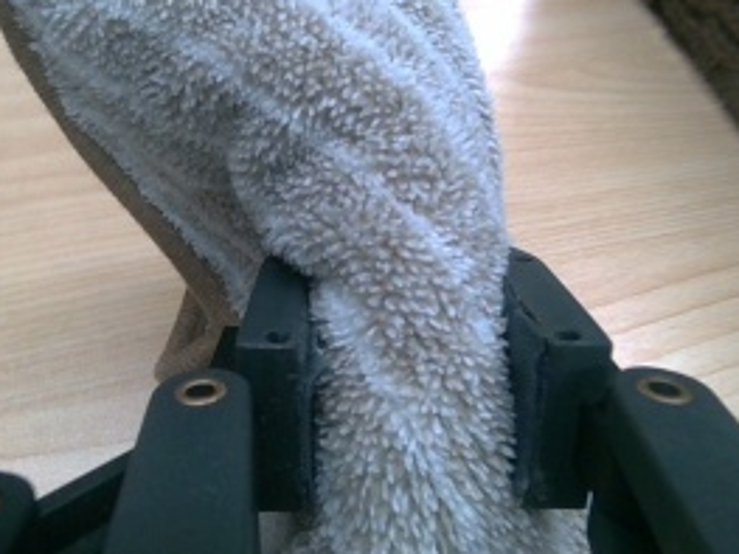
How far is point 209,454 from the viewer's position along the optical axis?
2.36 inches

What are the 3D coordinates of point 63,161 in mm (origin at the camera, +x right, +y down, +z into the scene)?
(-110, -41, 211)

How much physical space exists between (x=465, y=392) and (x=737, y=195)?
198mm

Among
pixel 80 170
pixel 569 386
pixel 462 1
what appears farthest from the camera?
pixel 462 1

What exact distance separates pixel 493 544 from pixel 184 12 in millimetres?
81

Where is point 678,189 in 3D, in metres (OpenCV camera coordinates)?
(0.113, -0.032, 0.228)

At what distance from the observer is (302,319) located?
7.9cm

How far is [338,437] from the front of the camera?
0.078m

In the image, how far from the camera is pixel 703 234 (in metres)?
0.218

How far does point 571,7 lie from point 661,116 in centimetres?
7.4

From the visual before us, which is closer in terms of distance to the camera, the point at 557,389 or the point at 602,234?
the point at 557,389

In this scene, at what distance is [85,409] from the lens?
0.548 feet

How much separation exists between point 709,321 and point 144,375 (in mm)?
175

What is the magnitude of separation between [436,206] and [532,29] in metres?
0.219

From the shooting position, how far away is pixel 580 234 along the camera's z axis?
0.700ft

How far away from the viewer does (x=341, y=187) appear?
0.276 ft

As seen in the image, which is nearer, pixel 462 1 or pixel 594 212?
pixel 594 212

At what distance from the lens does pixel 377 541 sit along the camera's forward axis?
74 millimetres

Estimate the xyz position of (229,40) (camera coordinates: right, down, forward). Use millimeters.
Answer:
(-20, -33, 83)

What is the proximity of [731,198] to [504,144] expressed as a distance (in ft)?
0.275

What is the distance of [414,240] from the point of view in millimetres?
83

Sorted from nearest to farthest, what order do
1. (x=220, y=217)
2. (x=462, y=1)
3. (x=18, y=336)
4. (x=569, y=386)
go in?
(x=569, y=386) → (x=220, y=217) → (x=18, y=336) → (x=462, y=1)
